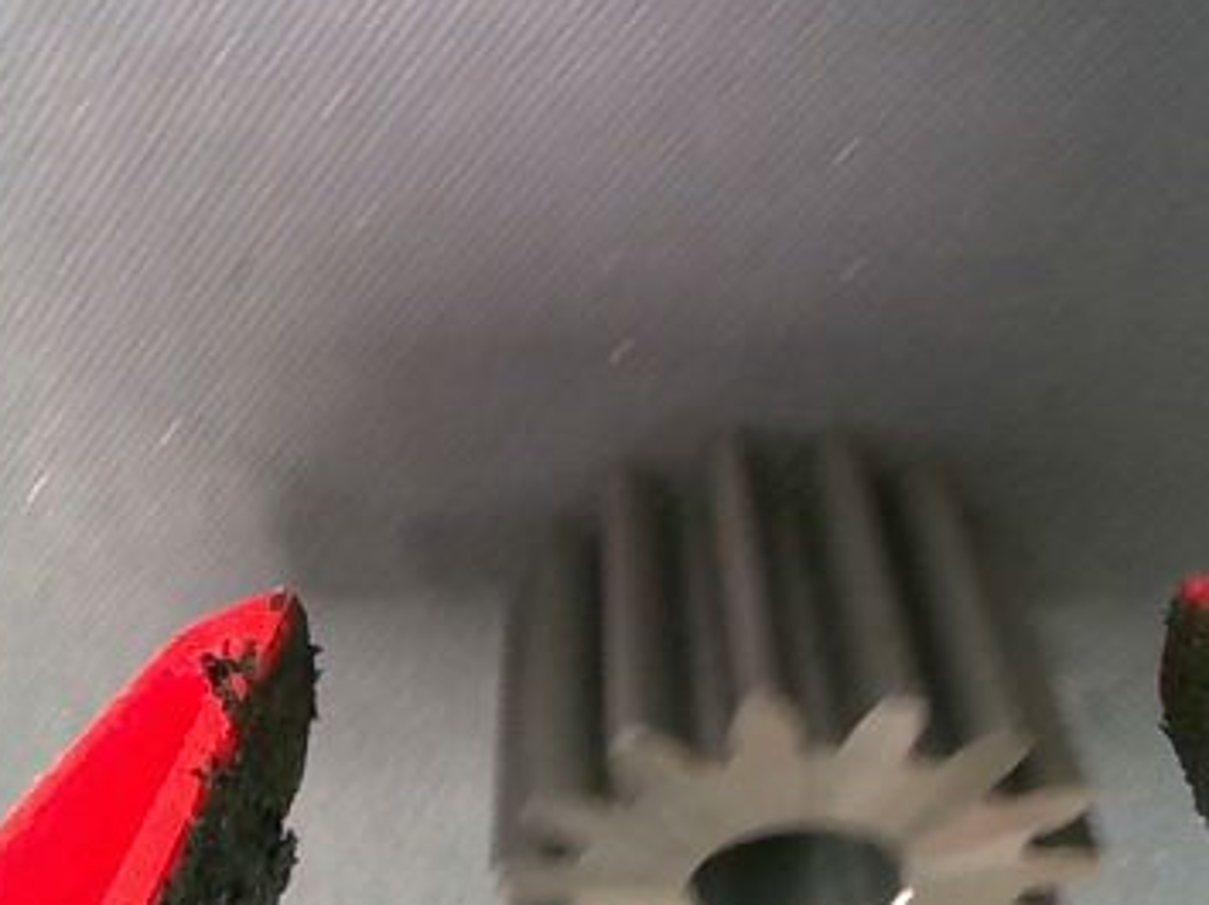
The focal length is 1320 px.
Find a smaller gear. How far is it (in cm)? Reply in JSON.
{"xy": [780, 742], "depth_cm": 8.1}
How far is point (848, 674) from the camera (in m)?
0.083
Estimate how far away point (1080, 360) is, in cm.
9.5
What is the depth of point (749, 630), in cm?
8.4
